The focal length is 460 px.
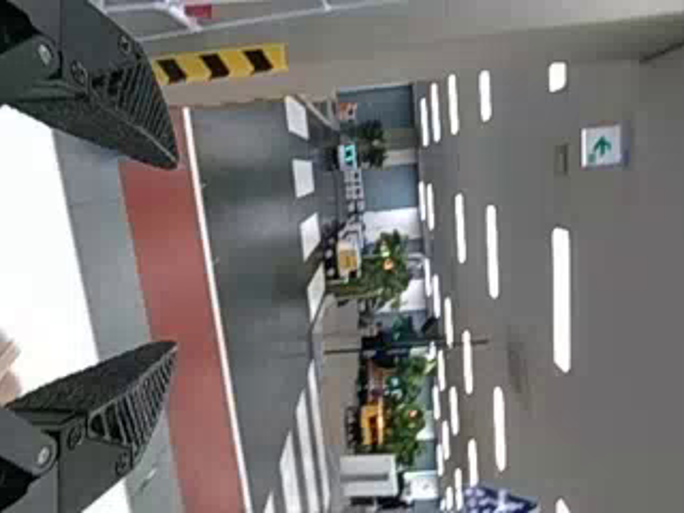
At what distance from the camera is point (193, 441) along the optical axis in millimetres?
2640

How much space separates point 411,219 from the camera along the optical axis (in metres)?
14.32

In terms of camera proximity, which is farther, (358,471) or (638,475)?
(358,471)

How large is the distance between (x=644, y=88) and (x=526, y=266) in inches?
105.73

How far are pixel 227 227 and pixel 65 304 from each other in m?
3.17

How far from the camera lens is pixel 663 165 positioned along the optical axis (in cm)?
247.8

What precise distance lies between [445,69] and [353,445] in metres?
8.20

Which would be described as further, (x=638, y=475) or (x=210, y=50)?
(x=638, y=475)

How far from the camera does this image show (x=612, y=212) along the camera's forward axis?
3.09 metres

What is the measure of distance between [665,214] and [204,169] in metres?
2.86

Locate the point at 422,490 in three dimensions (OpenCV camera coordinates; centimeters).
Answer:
(192.3, 562.5, 1105.9)

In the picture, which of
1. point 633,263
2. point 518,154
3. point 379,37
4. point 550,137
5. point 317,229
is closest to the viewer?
point 379,37

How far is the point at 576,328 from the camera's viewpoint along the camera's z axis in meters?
3.85

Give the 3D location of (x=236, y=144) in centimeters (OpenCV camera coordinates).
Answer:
(-90.9, -96.6, 398.5)

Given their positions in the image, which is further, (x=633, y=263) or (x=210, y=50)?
(x=633, y=263)

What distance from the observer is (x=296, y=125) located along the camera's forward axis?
23.735 feet

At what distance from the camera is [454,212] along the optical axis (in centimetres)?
923.9

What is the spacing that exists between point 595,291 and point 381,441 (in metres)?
6.84

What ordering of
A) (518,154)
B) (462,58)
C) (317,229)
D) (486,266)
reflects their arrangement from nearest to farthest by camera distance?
(462,58) → (518,154) → (486,266) → (317,229)

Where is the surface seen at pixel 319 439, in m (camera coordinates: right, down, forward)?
(-0.317, 2.586, 6.550)

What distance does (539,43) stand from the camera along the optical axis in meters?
2.07

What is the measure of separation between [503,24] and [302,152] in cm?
595.9

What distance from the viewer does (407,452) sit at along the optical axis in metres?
9.93
